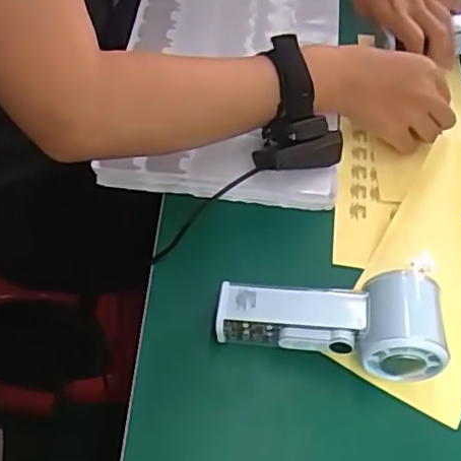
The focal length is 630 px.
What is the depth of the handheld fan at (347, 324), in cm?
42.8
